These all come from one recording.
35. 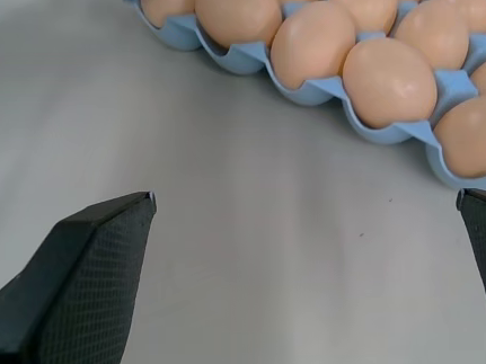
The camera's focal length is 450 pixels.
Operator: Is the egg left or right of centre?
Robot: right
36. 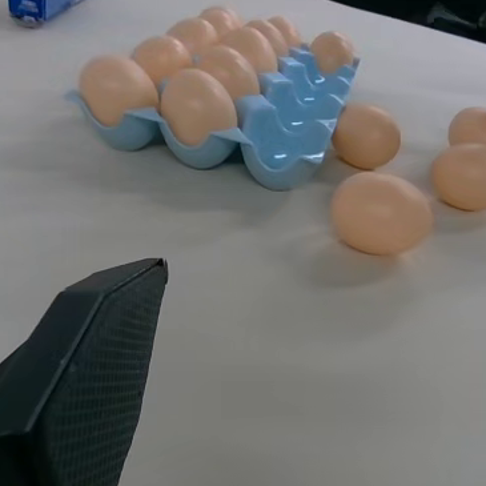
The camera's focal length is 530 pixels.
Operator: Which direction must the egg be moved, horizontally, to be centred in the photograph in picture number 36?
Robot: left
